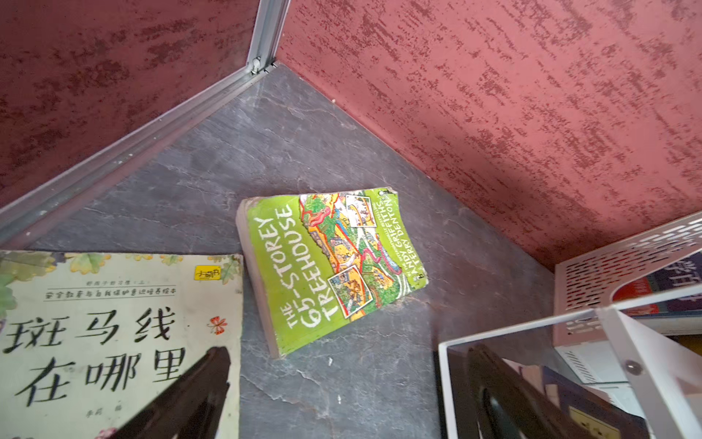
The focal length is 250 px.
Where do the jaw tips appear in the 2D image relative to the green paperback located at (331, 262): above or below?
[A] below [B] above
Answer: [A]
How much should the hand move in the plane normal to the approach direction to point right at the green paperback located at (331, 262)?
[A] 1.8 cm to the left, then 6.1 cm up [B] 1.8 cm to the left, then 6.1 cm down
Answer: [B]
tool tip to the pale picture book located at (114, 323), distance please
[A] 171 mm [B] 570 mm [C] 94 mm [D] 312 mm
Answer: [A]
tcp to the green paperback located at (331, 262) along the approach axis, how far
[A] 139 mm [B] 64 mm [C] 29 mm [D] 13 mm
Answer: [A]
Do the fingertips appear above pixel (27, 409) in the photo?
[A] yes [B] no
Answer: [A]
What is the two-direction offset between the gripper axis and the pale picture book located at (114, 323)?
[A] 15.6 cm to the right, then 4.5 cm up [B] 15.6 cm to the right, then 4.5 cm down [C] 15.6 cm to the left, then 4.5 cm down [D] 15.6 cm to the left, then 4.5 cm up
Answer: [C]
